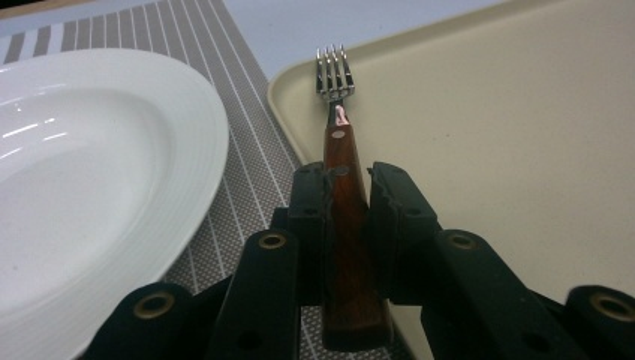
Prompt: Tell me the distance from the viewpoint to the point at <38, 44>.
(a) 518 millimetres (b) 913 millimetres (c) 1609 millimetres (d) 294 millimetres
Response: (d)

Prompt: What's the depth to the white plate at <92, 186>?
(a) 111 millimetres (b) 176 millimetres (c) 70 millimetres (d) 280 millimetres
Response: (b)

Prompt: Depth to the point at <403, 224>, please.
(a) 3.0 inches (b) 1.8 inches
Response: (a)

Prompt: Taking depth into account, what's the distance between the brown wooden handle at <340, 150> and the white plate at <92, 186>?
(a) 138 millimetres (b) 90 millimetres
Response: (a)

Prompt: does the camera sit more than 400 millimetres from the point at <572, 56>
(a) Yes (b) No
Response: (b)

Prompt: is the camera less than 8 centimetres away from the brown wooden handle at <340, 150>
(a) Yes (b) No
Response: (b)

